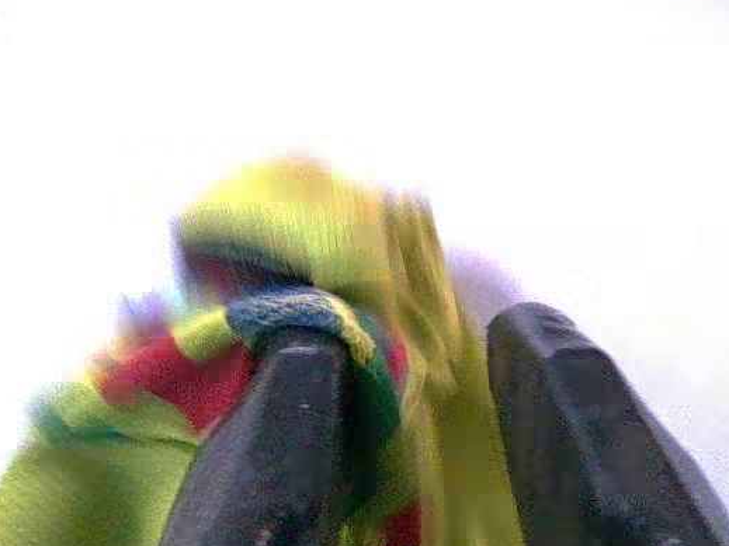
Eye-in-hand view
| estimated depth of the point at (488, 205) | 27.7 cm |
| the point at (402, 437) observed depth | 8.6 cm |
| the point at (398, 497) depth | 9.0 cm |
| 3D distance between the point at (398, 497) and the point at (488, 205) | 20.7 cm |
